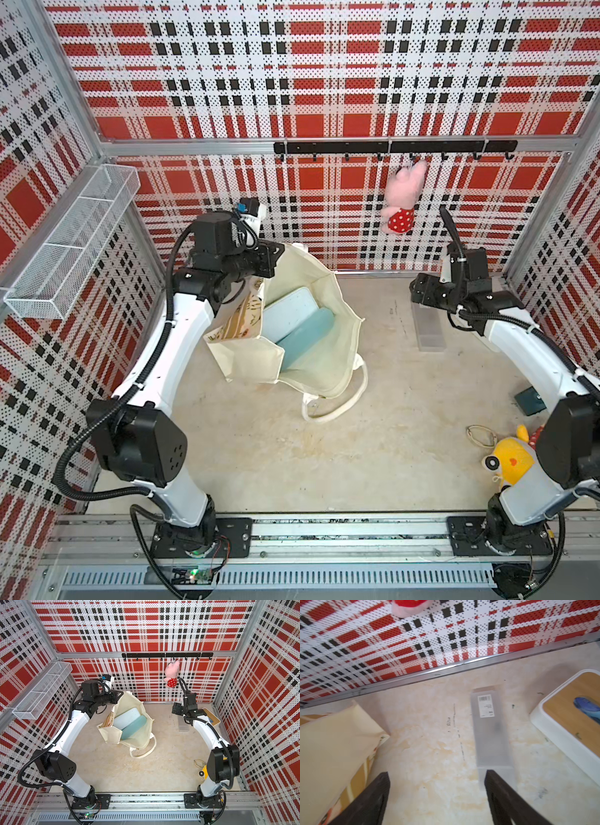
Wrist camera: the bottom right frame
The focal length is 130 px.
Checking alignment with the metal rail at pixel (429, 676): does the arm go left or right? left
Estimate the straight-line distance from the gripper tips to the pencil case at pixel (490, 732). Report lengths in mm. around 245 millimetres
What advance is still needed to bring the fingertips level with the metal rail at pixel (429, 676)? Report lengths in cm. around 37.9 centimetres
